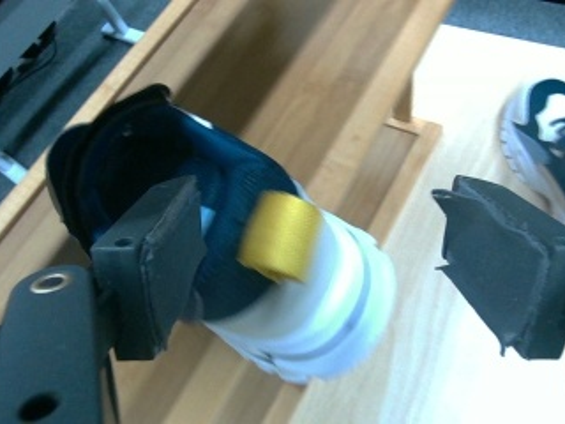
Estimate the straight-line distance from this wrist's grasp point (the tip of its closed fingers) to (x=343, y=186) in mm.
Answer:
117

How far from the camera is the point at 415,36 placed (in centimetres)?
25.6

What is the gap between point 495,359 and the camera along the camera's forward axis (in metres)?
0.33

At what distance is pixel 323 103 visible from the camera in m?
0.26

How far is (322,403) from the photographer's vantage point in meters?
0.35

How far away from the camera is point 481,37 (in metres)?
0.47

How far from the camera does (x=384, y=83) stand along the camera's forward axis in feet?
0.81

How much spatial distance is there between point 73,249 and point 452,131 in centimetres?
39.4

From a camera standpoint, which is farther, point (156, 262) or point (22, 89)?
point (22, 89)

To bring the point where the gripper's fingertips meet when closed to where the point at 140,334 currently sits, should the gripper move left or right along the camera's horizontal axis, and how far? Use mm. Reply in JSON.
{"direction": "left", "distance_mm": 38}

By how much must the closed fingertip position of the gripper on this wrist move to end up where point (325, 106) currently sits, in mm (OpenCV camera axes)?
(19, -65, 145)

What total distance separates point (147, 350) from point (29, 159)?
190.6 centimetres

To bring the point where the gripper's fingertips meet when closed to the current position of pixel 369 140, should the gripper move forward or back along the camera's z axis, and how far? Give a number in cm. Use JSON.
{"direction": "forward", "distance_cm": 12.4}

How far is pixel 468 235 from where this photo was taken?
98mm

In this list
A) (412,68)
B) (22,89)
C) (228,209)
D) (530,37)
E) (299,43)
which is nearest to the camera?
(228,209)

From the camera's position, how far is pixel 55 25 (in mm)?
2018

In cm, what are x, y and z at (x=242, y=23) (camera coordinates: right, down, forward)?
(-3.2, -15.3, 31.2)

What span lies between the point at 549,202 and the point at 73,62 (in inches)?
82.16

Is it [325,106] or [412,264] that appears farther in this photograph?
[412,264]

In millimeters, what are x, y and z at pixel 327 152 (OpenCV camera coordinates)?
(28, -36, 235)

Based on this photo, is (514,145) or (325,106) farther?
(514,145)

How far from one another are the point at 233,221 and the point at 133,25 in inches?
80.77

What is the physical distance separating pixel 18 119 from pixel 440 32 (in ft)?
6.27

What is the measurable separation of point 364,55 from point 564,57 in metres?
0.33

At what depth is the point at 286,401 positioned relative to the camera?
35.1 cm

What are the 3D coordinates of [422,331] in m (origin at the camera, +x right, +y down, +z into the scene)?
(0.132, 0.112, 0.353)

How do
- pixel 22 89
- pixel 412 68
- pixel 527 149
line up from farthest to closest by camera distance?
pixel 22 89, pixel 527 149, pixel 412 68
